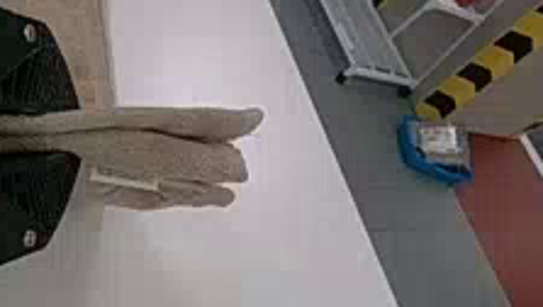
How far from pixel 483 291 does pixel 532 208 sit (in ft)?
2.555

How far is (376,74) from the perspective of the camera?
7.136 ft

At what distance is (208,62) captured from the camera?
462mm

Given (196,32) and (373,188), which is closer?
(196,32)

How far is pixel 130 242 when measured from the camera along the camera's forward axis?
1.083 ft

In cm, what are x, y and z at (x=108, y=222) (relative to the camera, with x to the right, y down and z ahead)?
(-10.2, 4.3, 32.9)

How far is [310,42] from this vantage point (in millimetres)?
2171

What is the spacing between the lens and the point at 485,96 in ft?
7.510

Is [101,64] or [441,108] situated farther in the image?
[441,108]

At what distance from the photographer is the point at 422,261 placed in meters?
1.797

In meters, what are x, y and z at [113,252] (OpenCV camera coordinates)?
(-0.096, 0.059, 0.320)

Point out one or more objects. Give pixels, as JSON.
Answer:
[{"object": "folded towel", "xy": [161, 144]}]

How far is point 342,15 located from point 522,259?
125.3 cm

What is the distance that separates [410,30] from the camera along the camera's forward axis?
2.338 meters

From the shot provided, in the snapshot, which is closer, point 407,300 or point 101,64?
point 101,64

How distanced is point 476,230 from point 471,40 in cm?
75.4

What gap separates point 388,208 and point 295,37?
2.541 ft

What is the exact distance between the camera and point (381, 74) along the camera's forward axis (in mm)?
2187
